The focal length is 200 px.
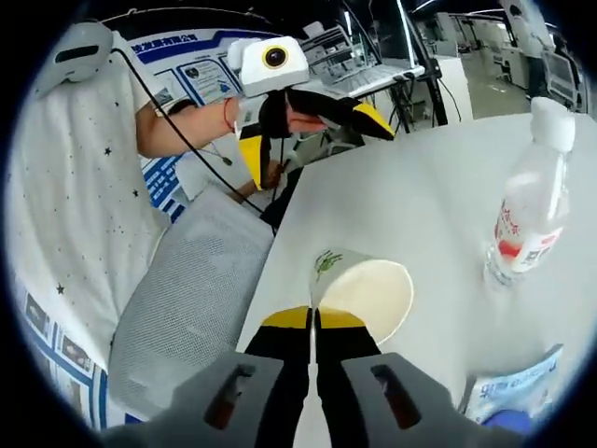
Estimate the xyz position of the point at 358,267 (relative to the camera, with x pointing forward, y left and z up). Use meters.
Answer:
(0.108, -0.028, -0.029)

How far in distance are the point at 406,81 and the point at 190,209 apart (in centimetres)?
45.8

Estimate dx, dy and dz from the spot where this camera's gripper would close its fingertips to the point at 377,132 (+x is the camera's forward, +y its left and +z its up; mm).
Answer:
(36, -52, 135)

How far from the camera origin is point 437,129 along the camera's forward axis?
356 mm

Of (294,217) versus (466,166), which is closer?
(466,166)

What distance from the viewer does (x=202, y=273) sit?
27.0 cm

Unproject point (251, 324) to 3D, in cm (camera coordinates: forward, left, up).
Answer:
(25.3, 8.6, -16.0)

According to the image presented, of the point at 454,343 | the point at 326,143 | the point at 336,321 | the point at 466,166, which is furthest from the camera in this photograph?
the point at 326,143

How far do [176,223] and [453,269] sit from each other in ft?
1.300

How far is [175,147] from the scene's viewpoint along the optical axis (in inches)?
11.25

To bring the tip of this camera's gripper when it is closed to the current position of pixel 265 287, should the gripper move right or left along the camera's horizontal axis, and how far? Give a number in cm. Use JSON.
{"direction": "left", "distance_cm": 8.1}

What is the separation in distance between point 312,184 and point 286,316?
1.223 ft

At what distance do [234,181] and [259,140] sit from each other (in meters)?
0.893

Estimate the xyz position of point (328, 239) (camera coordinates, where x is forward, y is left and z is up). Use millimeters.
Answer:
(302, -30, -34)

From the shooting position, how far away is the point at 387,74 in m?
0.307

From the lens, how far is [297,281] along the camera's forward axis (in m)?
0.274

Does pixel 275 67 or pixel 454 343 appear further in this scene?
pixel 275 67

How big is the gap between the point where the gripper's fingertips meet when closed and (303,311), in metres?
0.030

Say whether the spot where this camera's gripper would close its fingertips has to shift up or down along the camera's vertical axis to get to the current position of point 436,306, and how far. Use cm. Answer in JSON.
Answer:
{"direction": "down", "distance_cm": 3.7}

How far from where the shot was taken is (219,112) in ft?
0.838

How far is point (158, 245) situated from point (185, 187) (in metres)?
0.739

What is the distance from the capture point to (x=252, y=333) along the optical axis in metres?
0.240

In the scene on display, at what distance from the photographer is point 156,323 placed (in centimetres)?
19.6

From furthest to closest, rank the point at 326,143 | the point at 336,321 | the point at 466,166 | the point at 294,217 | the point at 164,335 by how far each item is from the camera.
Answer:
the point at 326,143 → the point at 294,217 → the point at 466,166 → the point at 164,335 → the point at 336,321

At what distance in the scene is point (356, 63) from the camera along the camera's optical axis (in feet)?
9.952

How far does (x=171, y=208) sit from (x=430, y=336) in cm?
160.9

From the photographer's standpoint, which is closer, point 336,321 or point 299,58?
point 336,321
